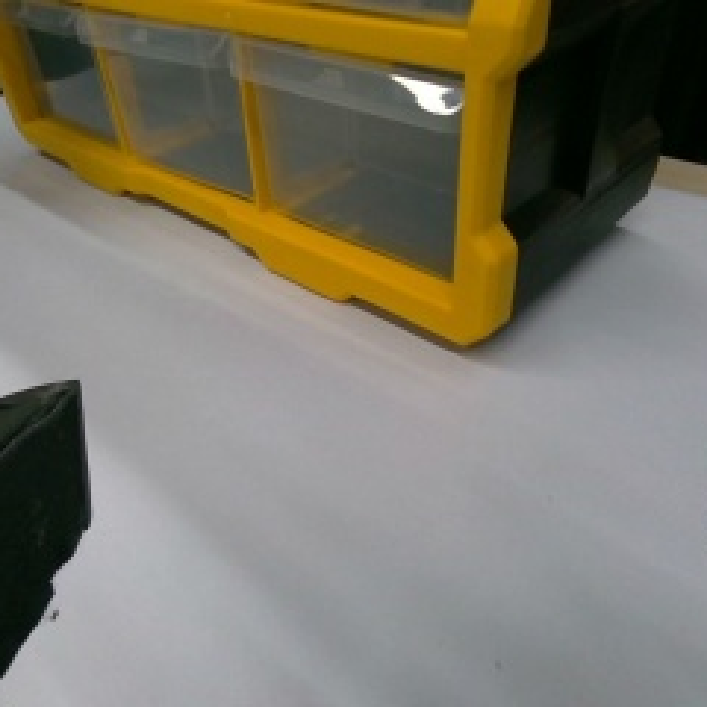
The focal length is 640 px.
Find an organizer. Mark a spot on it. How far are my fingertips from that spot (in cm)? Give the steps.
Where the fingertips would meet: at (384, 402), depth ≈ 11.2 cm
Organizer: at (407, 139), depth ≈ 23.4 cm
Forward = object depth - fingertip depth = 23.4 - 11.2 = 12.2 cm
Right of the fingertips ≈ 1.8 cm
Down from the fingertips ≈ -8.7 cm
Straight-line distance = sqrt(forward^2 + right^2 + down^2) = sqrt(12.2^2 + 1.8^2 + (-8.7)^2) = 15.1 cm
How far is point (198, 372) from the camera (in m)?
0.26
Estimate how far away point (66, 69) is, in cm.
38.9
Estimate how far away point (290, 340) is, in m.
0.27
